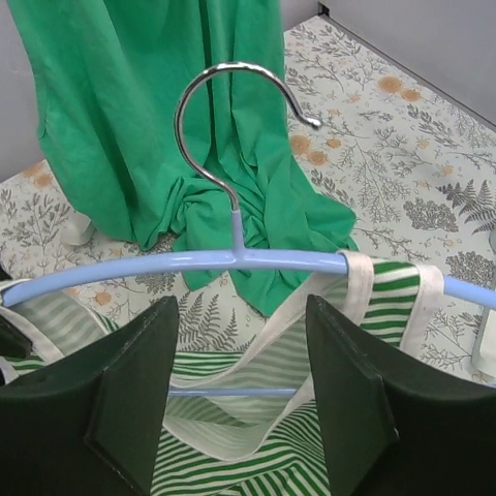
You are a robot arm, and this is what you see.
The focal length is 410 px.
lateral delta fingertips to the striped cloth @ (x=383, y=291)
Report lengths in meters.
Right: 0.063 meters

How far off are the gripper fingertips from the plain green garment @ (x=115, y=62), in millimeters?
312 millimeters

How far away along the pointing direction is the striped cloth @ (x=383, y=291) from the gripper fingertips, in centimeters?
2.2 centimeters

